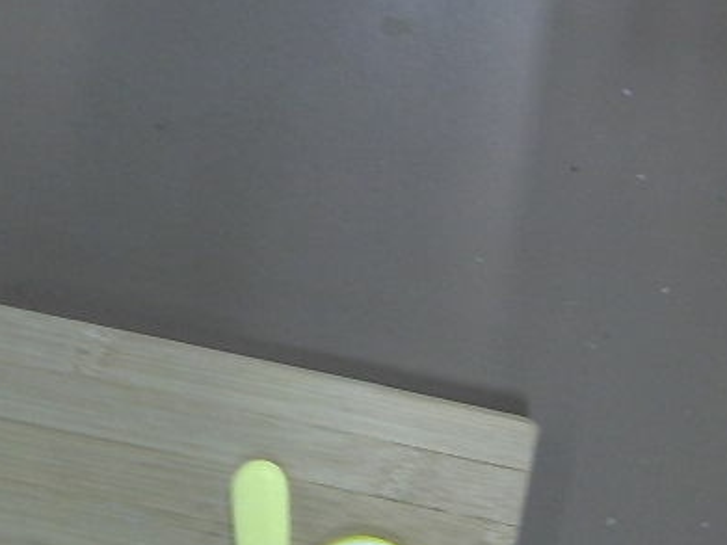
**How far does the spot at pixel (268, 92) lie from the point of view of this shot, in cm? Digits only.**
37

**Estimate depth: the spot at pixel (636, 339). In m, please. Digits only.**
0.38

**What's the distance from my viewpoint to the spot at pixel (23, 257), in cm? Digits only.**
36

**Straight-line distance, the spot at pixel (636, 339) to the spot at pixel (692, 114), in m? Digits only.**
0.11

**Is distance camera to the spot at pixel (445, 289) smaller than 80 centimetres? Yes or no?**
yes

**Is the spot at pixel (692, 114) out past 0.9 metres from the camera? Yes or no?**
no

